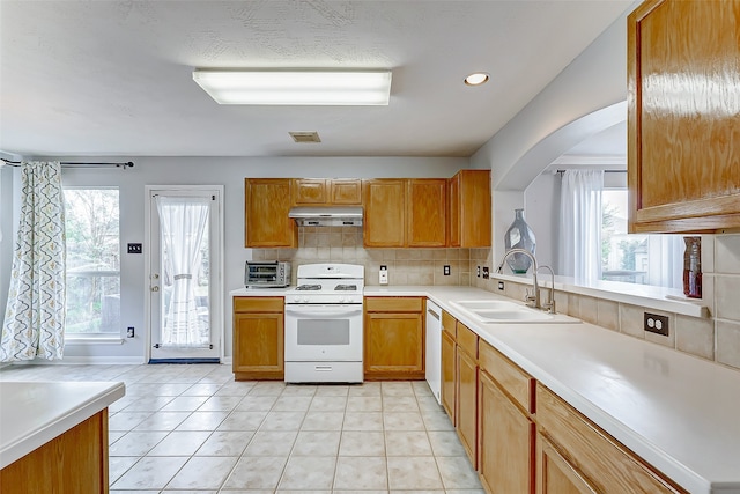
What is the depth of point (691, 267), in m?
1.317
